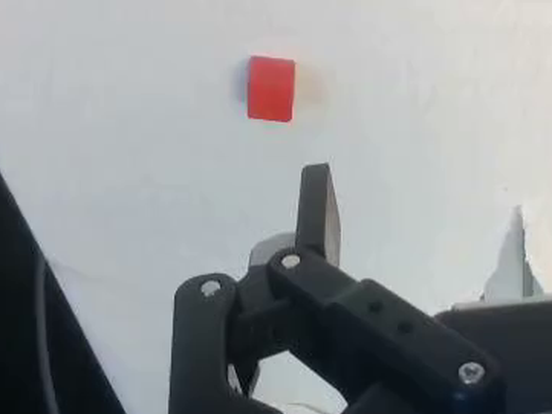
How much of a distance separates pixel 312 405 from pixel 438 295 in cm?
18.9

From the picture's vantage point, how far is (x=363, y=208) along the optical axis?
70.1 cm

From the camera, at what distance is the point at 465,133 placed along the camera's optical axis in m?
0.646

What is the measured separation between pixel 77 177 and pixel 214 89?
0.137 m

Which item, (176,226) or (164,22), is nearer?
(164,22)

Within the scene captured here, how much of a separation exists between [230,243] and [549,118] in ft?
0.866

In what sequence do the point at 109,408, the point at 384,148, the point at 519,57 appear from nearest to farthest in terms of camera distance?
the point at 519,57, the point at 384,148, the point at 109,408

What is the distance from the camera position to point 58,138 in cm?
68.3

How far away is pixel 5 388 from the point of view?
4.289 ft

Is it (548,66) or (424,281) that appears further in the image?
(424,281)

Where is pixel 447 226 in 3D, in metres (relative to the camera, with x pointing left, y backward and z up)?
(-0.131, -0.705, -0.015)

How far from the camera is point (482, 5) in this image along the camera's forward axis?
0.578m

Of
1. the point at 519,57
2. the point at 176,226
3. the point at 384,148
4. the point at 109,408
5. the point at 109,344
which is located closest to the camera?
the point at 519,57

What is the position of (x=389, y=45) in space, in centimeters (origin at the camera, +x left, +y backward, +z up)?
(-7.3, -60.4, 10.4)

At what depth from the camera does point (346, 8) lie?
1.936 feet

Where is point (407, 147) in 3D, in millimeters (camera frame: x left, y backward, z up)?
(-93, -659, 43)

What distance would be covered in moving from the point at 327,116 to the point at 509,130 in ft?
0.415

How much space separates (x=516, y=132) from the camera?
64.0 cm

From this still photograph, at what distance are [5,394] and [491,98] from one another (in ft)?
2.997

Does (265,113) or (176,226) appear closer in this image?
(265,113)

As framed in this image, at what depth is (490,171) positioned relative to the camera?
0.666 meters

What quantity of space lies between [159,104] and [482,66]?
0.719 ft

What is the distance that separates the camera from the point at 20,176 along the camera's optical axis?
71.0 centimetres
